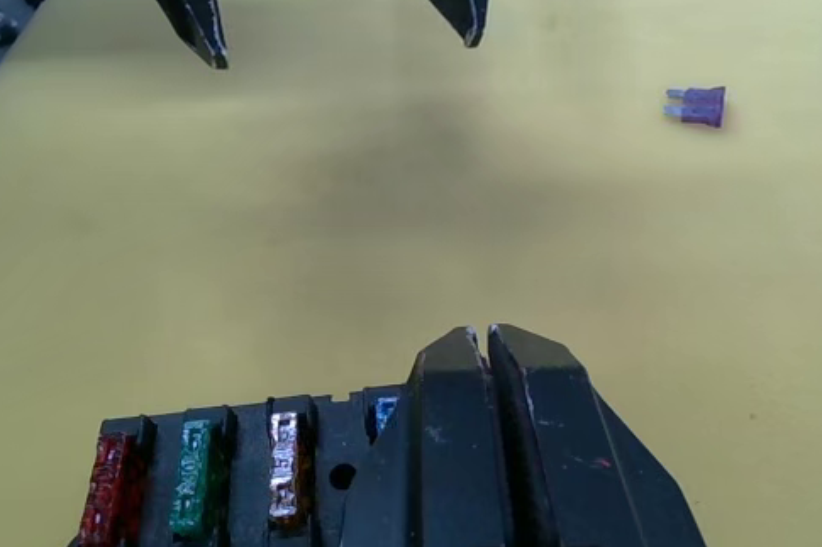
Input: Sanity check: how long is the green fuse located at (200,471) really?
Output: roughly 0.022m
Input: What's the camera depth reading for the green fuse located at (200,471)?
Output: roughly 0.117m
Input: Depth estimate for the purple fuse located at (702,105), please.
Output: roughly 0.223m
